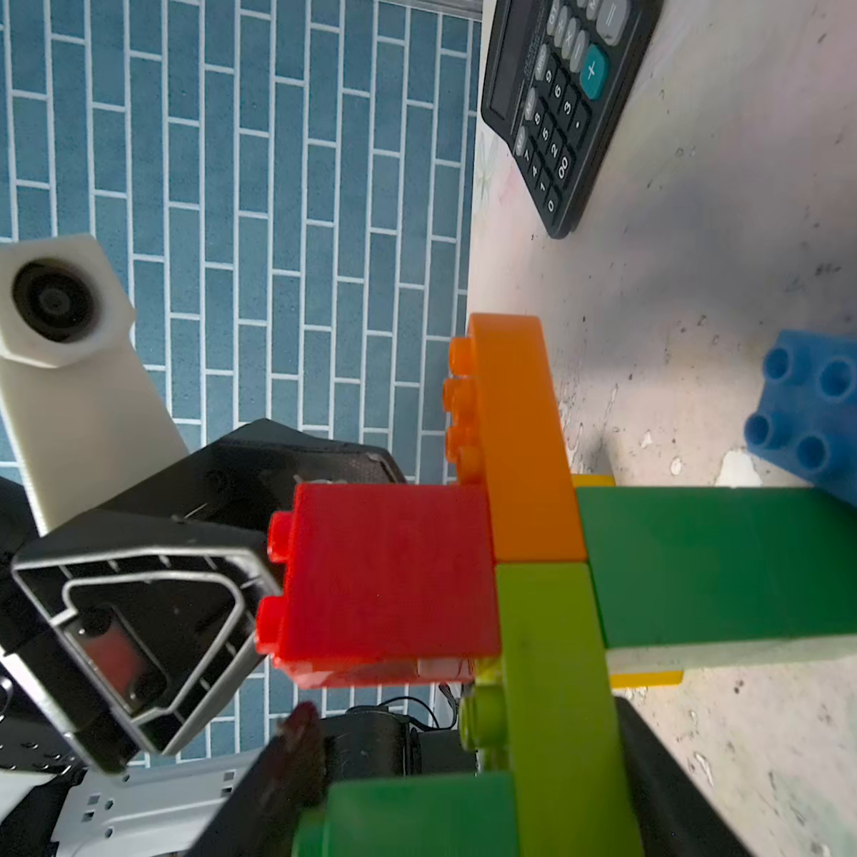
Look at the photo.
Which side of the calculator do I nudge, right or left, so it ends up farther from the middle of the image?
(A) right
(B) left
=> B
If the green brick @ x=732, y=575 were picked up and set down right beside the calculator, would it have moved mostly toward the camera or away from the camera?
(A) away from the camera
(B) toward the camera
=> A
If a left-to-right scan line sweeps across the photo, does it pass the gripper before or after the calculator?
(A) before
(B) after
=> A
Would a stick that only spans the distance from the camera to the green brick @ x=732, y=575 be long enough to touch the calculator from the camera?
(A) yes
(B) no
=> B
